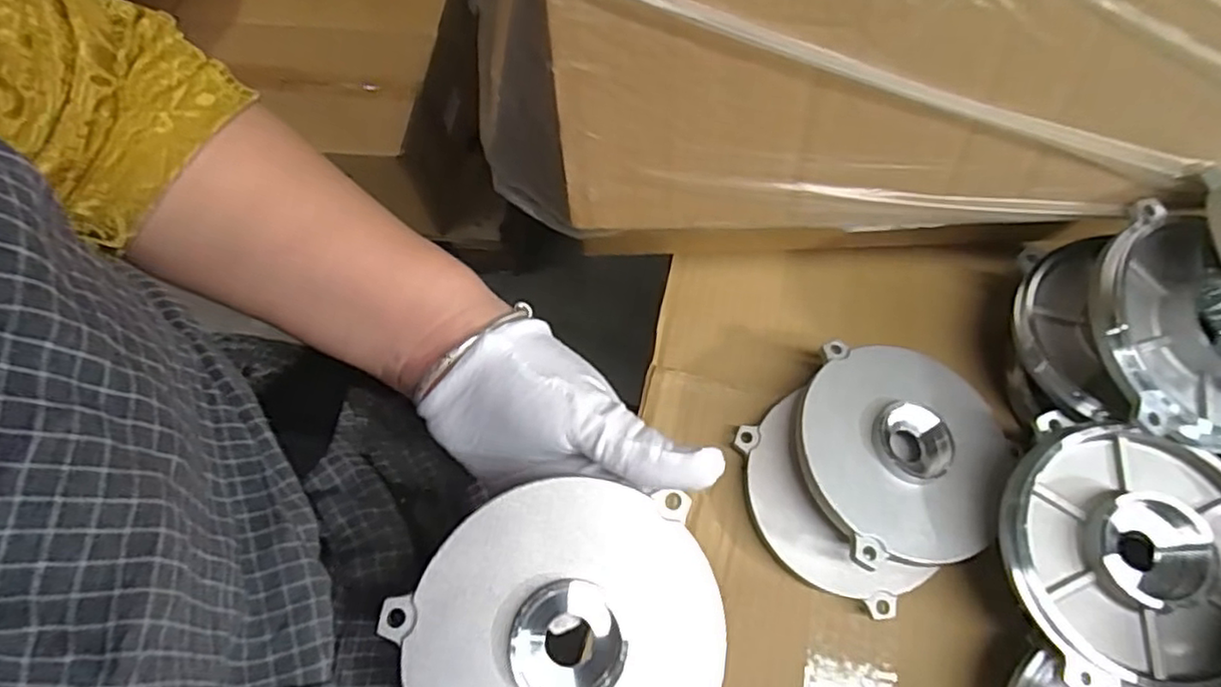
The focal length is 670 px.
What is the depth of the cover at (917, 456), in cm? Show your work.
Edge pixels: (904, 349), (904, 564)
Physical size ≈ 11.1 cm
Size in the image = 564 - 349 = 215 px
Depth = focal length × physical size / size in the image = 670 × 11.1 / 215 = 34.6 cm
